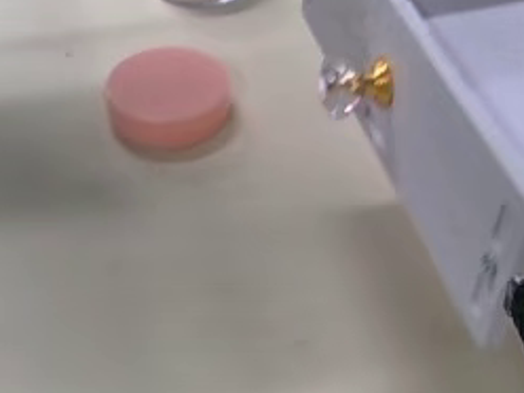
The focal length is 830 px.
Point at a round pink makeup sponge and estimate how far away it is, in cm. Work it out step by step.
Pixel: (170, 96)
Endpoints: (106, 98), (231, 98)
Size in the image = 231 − 106 = 125 px
Physical size ≈ 5.3 cm
Depth = focal length × physical size / size in the image = 830 × 5.3 / 125 = 35.2 cm
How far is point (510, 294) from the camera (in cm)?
10.2
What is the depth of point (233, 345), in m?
0.28
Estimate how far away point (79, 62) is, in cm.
39.7
